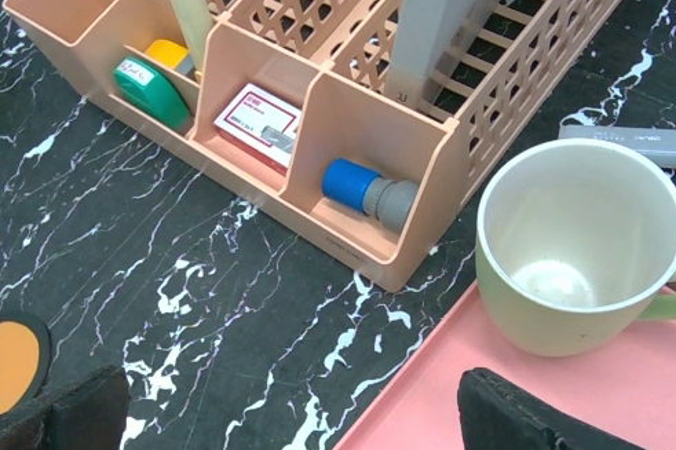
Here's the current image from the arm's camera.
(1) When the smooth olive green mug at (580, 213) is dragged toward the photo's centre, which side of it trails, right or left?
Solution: right
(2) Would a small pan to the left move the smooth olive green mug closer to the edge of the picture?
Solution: yes
